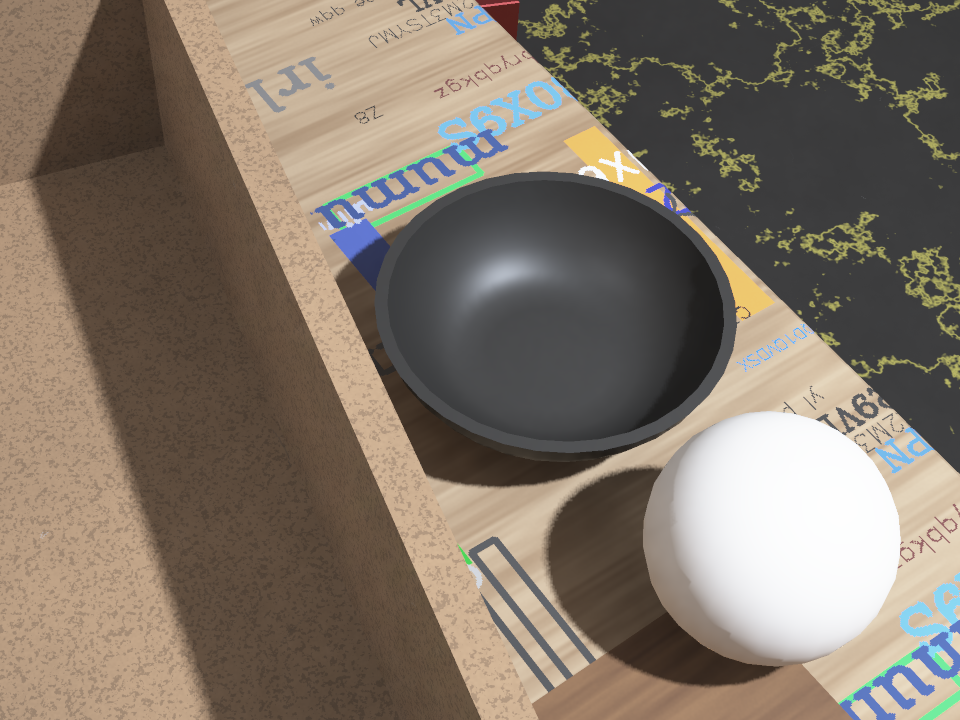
How long would a straight line from the bowl at (555,315) to the ball at (771,538) be, in metres? A rough figure will do.

~0.11 meters

Under 0.7 meters from the camera, the bowl at (555,315)? (Y/N)

Y

Could you work out the distance between the spot at pixel (91,198) and the spot at pixel (772,419), in metres? A rough figure will do.

~0.19 meters

camera to the ball at (771,538) distance pls
Give it in metres. A rough figure will do.

~0.31 meters

The spot at pixel (772,419) — depth, in metres? A rough figure will do.

~0.32 meters

How far away does the spot at pixel (677,114) sit from the point where this was shot, in metres? A rough figure will do.

~1.66 meters

The spot at pixel (889,632) vs the spot at pixel (425,200): is the first one farther from the camera? (Y/N)

N

